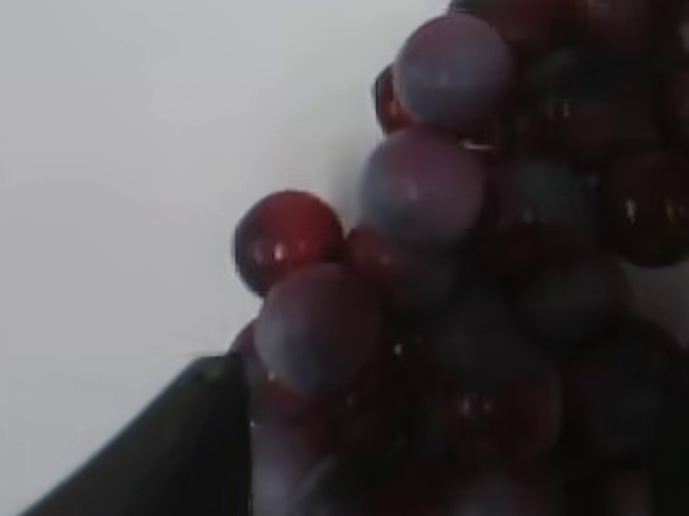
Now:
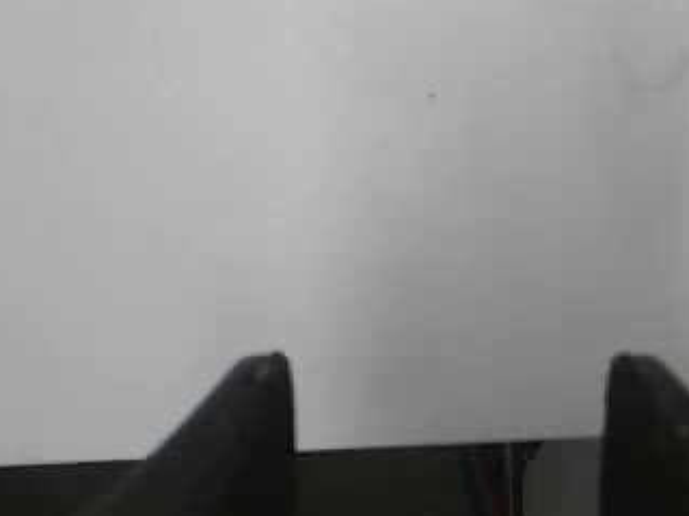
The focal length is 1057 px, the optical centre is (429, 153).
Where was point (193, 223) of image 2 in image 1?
out of view
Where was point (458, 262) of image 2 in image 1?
out of view
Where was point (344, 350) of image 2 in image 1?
out of view
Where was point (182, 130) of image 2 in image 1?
out of view
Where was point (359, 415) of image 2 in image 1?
out of view
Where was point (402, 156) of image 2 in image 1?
out of view
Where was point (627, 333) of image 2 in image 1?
out of view
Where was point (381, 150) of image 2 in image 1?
out of view
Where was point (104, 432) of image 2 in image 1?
out of view
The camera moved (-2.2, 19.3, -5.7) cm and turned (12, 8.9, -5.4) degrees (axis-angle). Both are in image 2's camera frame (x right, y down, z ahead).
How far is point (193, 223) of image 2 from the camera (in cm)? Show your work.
Same point in image 1: out of view, so can't triangulate
Estimated depth ≈ 23.5 cm
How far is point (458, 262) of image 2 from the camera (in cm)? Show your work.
Same point in image 1: out of view, so can't triangulate
Estimated depth ≈ 23.2 cm
